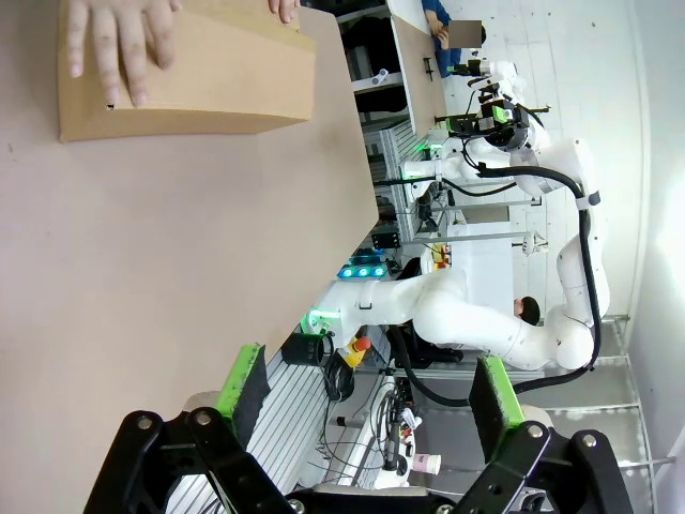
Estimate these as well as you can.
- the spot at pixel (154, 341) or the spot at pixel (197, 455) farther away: the spot at pixel (154, 341)
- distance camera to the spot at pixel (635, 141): 238 cm
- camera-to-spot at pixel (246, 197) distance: 59 cm
